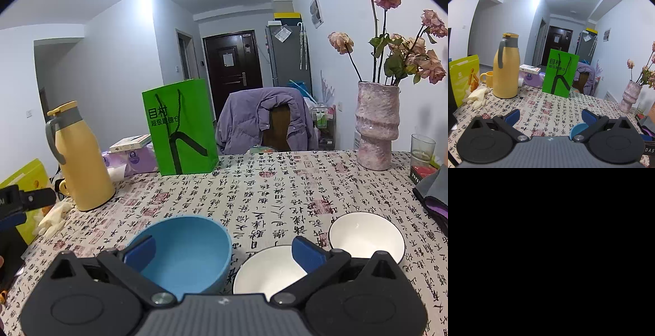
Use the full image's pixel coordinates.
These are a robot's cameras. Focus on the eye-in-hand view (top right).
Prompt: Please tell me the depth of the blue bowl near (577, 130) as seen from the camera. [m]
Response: Around 0.296 meters.

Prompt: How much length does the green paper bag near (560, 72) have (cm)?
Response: That's around 27.5 centimeters.

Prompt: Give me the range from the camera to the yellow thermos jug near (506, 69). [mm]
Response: The depth is 399 millimeters.

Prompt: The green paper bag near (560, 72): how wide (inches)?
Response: I'd put it at 6.9 inches.

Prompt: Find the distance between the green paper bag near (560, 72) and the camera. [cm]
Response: Looks like 57.7 centimeters.

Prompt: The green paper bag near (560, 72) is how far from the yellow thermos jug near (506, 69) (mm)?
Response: Best guess: 311 millimeters.

